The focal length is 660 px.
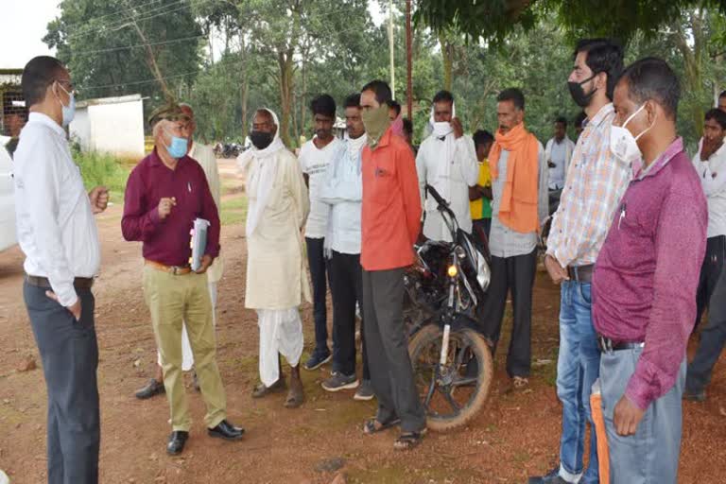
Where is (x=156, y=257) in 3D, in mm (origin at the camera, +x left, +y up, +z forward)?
(1237, -93, 3975)

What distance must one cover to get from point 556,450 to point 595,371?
1091 mm

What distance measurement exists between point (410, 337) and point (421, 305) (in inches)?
14.2

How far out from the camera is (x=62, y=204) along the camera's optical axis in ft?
9.96

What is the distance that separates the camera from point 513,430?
4.23m

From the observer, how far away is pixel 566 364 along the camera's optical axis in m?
3.32

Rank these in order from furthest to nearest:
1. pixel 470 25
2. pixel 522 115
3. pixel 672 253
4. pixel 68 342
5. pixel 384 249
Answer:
pixel 470 25 → pixel 522 115 → pixel 384 249 → pixel 68 342 → pixel 672 253

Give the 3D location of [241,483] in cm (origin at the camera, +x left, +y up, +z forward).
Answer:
(68, -136, 374)

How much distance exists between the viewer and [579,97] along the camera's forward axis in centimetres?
331

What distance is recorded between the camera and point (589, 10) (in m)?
6.37

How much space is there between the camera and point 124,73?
47.2 meters

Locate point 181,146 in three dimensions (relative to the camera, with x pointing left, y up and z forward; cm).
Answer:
(108, 57, 394)

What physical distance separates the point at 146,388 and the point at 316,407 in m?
1.31

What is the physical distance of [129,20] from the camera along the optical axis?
1679 inches

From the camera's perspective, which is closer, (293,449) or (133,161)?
(293,449)

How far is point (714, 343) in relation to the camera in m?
4.47

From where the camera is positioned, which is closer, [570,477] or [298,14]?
[570,477]

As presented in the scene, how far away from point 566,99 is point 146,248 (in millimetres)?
23260

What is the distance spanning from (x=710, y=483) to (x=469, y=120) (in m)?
30.6

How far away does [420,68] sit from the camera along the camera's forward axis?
1006 inches

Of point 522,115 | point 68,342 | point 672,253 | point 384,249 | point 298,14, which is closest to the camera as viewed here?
point 672,253

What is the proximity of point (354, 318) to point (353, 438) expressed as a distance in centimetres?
116
